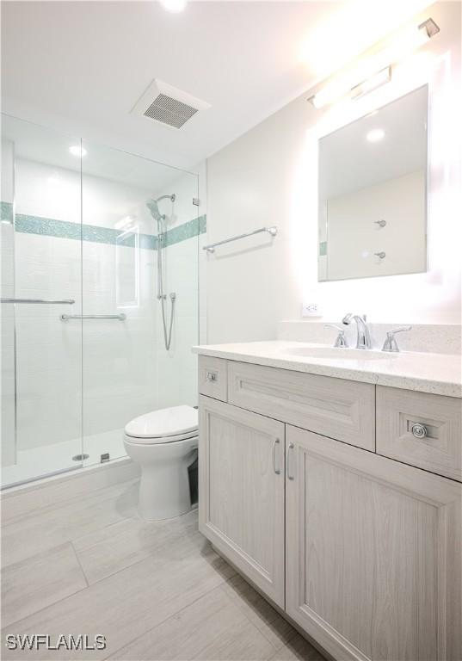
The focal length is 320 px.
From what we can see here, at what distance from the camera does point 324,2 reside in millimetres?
1204

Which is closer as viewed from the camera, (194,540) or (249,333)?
(194,540)

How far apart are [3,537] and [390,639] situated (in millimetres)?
1626

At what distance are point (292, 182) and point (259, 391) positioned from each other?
1.23 metres

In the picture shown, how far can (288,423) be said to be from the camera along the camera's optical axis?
987mm

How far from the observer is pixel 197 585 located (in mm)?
1227

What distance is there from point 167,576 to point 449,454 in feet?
3.89

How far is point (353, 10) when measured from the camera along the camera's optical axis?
124 centimetres

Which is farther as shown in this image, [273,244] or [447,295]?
[273,244]

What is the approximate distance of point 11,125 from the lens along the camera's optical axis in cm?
193

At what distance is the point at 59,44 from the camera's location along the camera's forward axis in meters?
1.40

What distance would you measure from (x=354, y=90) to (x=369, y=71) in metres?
0.08

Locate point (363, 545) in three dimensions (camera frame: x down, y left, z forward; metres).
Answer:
(0.53, -0.33, 0.80)

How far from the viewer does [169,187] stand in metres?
2.56

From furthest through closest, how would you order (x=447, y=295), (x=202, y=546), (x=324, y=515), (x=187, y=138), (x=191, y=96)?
(x=187, y=138), (x=191, y=96), (x=202, y=546), (x=447, y=295), (x=324, y=515)

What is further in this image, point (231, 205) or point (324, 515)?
point (231, 205)

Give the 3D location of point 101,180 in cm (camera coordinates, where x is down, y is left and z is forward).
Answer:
(-110, 95, 235)

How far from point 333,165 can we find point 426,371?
3.89ft

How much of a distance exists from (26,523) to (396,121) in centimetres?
252

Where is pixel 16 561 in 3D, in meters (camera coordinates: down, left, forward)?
(0.97, 0.90, 1.35)

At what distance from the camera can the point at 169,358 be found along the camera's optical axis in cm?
268

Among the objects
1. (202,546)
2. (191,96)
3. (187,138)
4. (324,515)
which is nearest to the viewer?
(324,515)

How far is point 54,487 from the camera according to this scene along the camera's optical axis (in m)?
1.79
